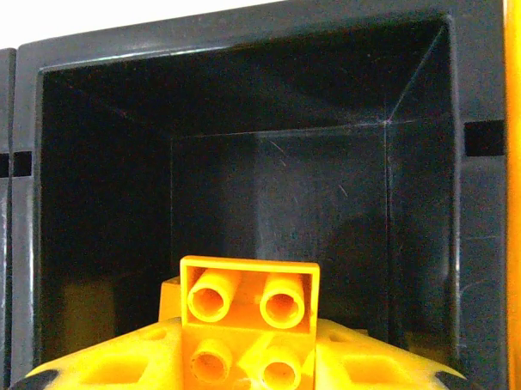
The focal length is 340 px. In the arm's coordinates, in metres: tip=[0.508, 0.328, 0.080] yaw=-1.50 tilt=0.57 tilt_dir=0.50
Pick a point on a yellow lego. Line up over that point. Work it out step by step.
Yellow lego: pixel (250, 316)
Spot straight below the gripper: (247, 337)
Error right in the picture ~ 0.004 m
Error up in the picture ~ 0.009 m
Picture right, in the arm's axes = (cos(yaw), sin(yaw)) = (cos(-1.50), sin(-1.50)) = (0.071, -0.997)
Picture up, in the arm's axes = (-sin(yaw), cos(yaw)) = (0.997, 0.071)
Move = error right * picture right + error up * picture up = 0.004 * (0.071, -0.997) + 0.009 * (0.997, 0.071) = (0.009, -0.003) m
Goal = tip + move = (0.508, 0.328) + (0.009, -0.003) = (0.517, 0.325) m
Length of the move = sqrt(0.009**2 + (-0.003)**2) = 0.009 m
Lined up already (within 0.02 m)? 0.009 < 0.02, so yes
